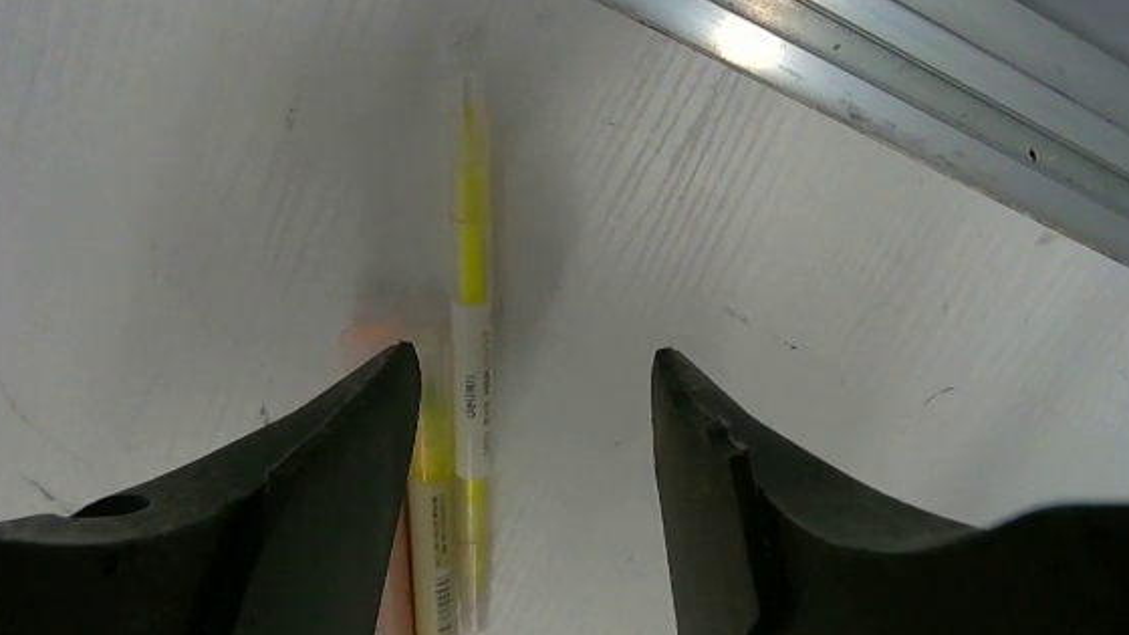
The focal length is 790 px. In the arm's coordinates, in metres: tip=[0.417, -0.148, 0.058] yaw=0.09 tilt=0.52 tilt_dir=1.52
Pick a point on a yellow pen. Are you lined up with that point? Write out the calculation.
Yellow pen: pixel (470, 198)
Spot straight below the gripper: (526, 286)
Error right in the image ≈ -0.012 m
Error up in the image ≈ 0.022 m
Image right, in the arm's axes = (cos(yaw), sin(yaw)) = (cos(0.09), sin(0.09)) = (0.996, 0.090)
Image up, in the arm's axes = (-sin(yaw), cos(yaw)) = (-0.090, 0.996)
Move = error right × image right + error up × image up = -0.012 × (0.996, 0.090) + 0.022 × (-0.090, 0.996) = (-0.014, 0.021) m
New position = tip + move = (0.417, -0.148) + (-0.014, 0.021) = (0.403, -0.127) m
Length of the move = √((-0.014)² + 0.021²) = 0.025 m
Lined up (within 0.02 m)? 0.025 ≥ 0.02, so no
